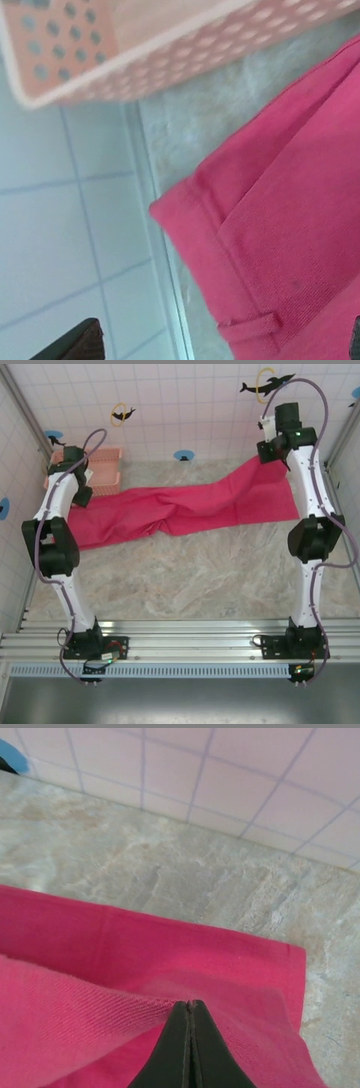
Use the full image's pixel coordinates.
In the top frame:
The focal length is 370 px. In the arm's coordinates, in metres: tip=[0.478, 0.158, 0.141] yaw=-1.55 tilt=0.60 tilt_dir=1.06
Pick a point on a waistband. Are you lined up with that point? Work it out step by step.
Waistband: at (203, 264)
Going straight down, the gripper lands at: (346, 231)
Gap right in the image: about -0.100 m
Gap up in the image: about -0.035 m
Image right, in the arm's axes = (cos(yaw), sin(yaw)) = (cos(-1.55), sin(-1.55)) = (0.021, -1.000)
Image up, in the arm's axes = (-sin(yaw), cos(yaw)) = (1.000, 0.021)
Move = gap right * image right + gap up * image up = -0.100 * (0.021, -1.000) + (-0.035) * (1.000, 0.021) = (-0.037, 0.099) m
Target = tip + move = (0.478, 0.158) + (-0.037, 0.099) = (0.441, 0.257) m
Length of the move = sqrt((-0.037)^2 + 0.099^2) = 0.106 m
Lined up (within 0.02 m)? 0.106 >= 0.02, so no
